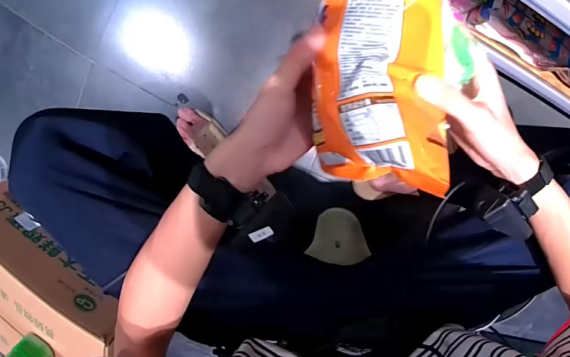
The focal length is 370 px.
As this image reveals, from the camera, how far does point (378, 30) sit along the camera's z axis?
8.94 inches

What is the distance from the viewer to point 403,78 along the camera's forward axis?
0.255 m

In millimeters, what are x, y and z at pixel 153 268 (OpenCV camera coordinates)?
(-135, 91, 345)

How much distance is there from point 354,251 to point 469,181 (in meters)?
0.274

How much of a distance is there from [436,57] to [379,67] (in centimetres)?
4.5

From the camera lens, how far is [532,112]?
0.767 metres

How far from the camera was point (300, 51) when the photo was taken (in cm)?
25.8

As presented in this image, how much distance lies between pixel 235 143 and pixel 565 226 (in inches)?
12.82

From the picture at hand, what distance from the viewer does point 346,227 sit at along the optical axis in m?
0.775

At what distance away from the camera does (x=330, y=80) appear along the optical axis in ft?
0.837

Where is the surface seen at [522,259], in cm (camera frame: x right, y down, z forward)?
(29.2, 11.5, 39.3)

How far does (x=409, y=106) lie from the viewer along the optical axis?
0.240m

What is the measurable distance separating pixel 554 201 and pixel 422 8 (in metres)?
0.231

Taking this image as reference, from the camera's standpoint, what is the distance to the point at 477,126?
0.854 ft

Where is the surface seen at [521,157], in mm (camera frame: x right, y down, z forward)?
(206, -13, 276)

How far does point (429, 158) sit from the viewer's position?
23.0 centimetres
